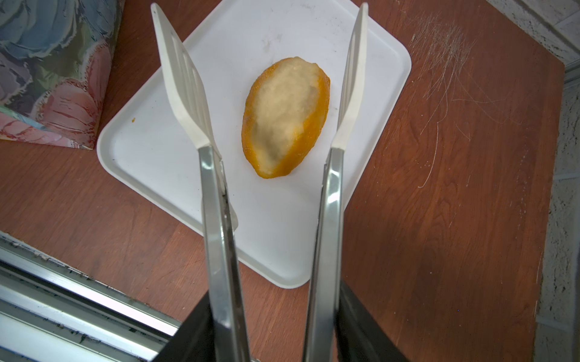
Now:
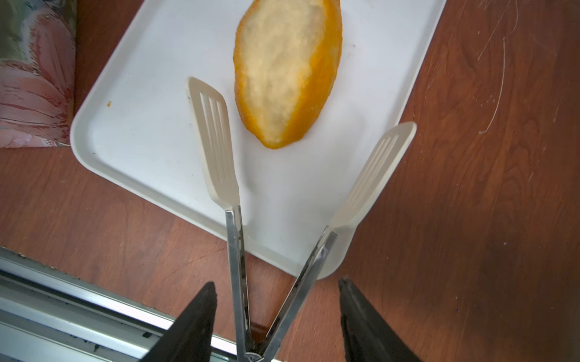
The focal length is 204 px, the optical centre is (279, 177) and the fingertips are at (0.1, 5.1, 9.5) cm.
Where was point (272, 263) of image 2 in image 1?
[257, 271]
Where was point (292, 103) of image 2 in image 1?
[286, 148]
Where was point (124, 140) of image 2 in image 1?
[143, 152]
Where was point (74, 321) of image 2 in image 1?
[65, 311]
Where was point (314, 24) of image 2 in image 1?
[310, 99]
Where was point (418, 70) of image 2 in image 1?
[380, 134]
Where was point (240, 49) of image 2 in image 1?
[253, 101]
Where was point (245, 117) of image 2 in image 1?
[247, 149]
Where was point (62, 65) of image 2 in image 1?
[101, 83]
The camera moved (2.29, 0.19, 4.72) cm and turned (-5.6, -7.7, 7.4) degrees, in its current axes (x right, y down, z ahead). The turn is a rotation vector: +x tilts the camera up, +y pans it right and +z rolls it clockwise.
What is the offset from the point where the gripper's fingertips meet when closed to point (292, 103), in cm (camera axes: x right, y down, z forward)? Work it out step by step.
Same point in image 1: (286, 148)
Lens distortion: small, but non-square pixels can throw off triangulation
Depth ≈ 15.1 cm
Right of the camera ≈ 0.9 cm
Down from the camera ≈ -5.2 cm
Offset = (right, down, depth) − fingertips = (0.9, -5.2, 15.1) − (0.1, 5.1, 9.5) = (0.8, -10.3, 5.6) cm
Would closing now pinch that exact spot? no
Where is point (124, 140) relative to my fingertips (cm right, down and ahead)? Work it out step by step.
Same point in image 1: (143, 152)
Lens distortion: small
Without the rotation = (143, 152) rotated by (5.6, 7.7, -7.4) degrees = (175, 149)
Parallax in x = 175 − 124 = 51 px
Pixels from centre = 175 − 279 = -104 px
Depth = (focal length × move right − pixels from centre × move ahead) / parallax = (204 × 2.29 − (-104) × 4.72) / 51 = (467.16 − (-490.88)) / 51 = 958.04 / 51 = 18.8 cm
Right of the camera ≈ -14.3 cm
Down from the camera ≈ -3.2 cm
Offset = (right, down, depth) − fingertips = (-14.3, -3.2, 18.8) − (0.1, 5.1, 9.5) = (-14.4, -8.3, 9.3) cm
Would closing now pinch that exact spot? no
